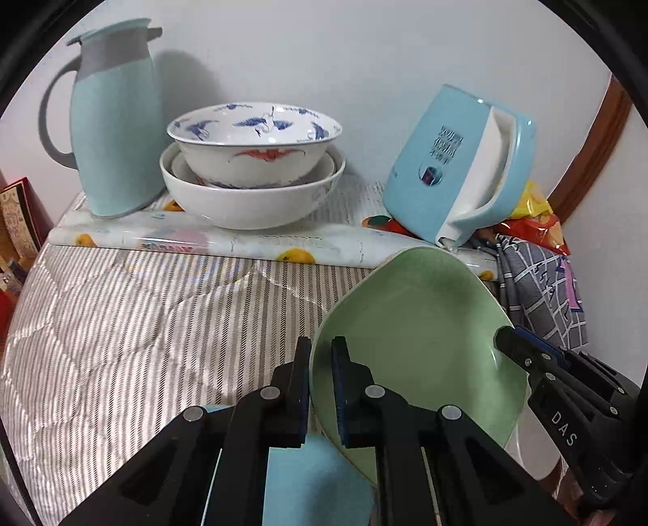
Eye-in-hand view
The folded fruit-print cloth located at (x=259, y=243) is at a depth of 224 mm.
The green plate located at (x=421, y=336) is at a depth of 153 mm.
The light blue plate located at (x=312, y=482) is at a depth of 126 mm.
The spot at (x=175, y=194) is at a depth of 182 mm.
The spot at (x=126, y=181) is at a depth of 202 mm.
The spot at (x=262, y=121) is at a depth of 272 mm.
